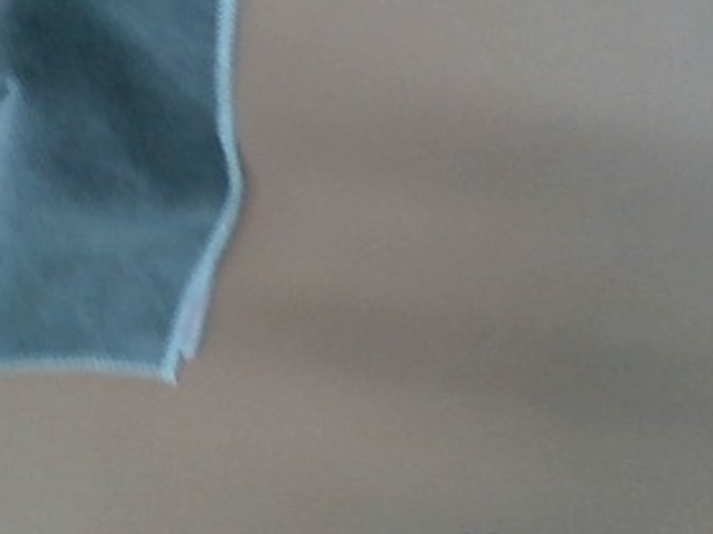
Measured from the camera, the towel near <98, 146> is 412 millimetres away.
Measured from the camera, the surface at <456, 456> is 504 millimetres away.
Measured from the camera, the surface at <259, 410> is 485 millimetres away.
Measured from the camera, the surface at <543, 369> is 492 millimetres away.
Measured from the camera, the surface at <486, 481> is 511 millimetres away.
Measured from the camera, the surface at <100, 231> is 427 millimetres away.
